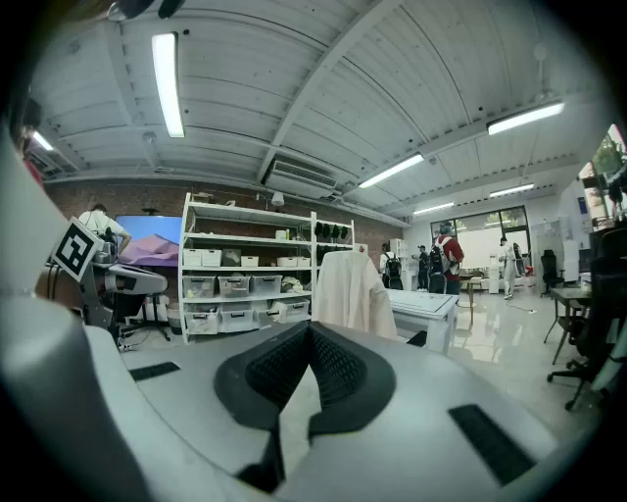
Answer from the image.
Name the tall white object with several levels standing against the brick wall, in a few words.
A metal storage shelf
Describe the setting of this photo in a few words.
A bright indoor workshop or lab
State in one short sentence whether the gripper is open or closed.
The gripper looks closed, with its dark ridged pads meeting at the tip.
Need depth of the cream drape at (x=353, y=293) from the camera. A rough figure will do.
Roughly 0.6 metres
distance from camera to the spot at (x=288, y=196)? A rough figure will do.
Roughly 3.1 metres
